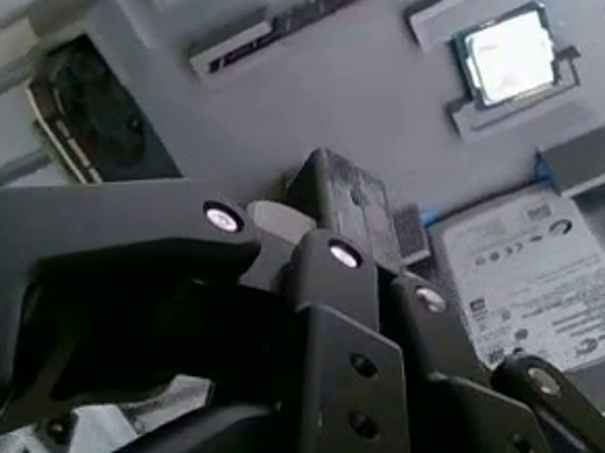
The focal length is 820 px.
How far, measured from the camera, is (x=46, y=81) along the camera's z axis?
284mm

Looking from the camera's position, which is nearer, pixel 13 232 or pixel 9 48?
pixel 13 232

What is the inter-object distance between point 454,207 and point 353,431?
0.31 m

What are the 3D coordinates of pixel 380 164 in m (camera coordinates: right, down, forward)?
(0.035, -0.028, 0.374)

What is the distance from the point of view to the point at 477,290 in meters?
0.34

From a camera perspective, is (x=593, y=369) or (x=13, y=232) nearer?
(x=13, y=232)

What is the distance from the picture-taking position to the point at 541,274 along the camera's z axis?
32.4 cm

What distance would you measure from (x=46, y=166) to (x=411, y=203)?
17.1 centimetres

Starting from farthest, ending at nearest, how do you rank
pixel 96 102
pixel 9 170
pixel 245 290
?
pixel 9 170
pixel 96 102
pixel 245 290

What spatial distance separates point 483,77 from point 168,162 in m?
0.14

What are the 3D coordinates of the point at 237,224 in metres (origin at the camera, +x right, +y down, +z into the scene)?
(-0.009, 0.000, 0.114)

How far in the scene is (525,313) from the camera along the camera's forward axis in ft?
1.02

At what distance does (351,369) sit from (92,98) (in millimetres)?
237

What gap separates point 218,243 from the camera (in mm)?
105

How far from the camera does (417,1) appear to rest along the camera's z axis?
13.18 inches

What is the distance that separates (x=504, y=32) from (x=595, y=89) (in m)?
0.06

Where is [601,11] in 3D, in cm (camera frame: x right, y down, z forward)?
(12.3, -8.8, 33.7)

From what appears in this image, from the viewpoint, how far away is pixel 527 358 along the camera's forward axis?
0.398 ft

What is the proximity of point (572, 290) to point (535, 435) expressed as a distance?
0.23 m

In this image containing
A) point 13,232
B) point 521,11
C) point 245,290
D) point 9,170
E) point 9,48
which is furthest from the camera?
point 9,170

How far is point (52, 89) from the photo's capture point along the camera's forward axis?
0.28 metres

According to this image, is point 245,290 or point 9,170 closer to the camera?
point 245,290

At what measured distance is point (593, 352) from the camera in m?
0.28
